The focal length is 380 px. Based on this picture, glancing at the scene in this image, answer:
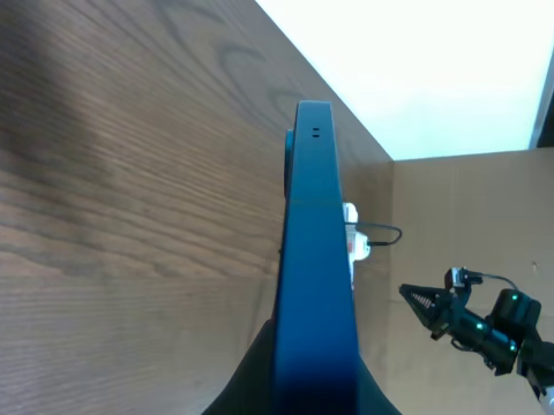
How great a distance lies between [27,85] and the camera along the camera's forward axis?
0.26m

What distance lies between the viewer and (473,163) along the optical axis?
97.1 cm

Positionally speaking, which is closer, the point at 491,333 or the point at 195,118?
the point at 195,118

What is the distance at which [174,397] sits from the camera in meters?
0.36

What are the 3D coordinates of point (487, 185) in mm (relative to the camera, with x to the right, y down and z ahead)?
(553, -59, 941)

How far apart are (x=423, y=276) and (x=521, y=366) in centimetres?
44.0

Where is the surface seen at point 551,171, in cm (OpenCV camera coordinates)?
(67.3, -8.9, 86.4)

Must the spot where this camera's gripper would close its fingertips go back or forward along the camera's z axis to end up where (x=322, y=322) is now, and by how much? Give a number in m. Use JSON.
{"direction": "back", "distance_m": 0.026}

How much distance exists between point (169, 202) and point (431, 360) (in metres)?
0.88

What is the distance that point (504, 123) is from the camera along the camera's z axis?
0.80 metres

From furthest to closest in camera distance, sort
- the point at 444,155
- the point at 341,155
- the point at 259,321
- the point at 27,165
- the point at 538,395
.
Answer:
the point at 444,155 → the point at 341,155 → the point at 538,395 → the point at 259,321 → the point at 27,165

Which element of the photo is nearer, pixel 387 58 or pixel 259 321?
pixel 259 321

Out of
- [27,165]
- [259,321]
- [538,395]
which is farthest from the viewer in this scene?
[538,395]

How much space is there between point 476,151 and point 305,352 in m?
1.06

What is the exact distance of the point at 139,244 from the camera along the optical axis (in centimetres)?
33.0

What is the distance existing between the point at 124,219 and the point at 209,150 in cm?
12.8

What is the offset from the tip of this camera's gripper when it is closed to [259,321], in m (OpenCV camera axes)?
(-0.029, 0.113, 0.390)

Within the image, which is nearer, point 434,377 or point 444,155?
point 434,377

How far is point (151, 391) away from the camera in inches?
13.33

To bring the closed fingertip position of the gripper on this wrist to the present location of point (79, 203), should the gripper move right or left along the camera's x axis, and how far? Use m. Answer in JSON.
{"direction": "left", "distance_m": 0.151}

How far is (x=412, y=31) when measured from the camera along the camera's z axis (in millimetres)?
528

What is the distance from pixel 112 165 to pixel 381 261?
0.79 meters

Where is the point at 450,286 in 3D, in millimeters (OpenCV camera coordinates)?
(319, 145, 664)

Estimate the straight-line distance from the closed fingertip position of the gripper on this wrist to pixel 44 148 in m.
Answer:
0.25

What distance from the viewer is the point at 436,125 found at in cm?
83.2

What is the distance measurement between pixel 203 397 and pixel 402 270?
75.8 centimetres

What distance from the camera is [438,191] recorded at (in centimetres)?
101.0
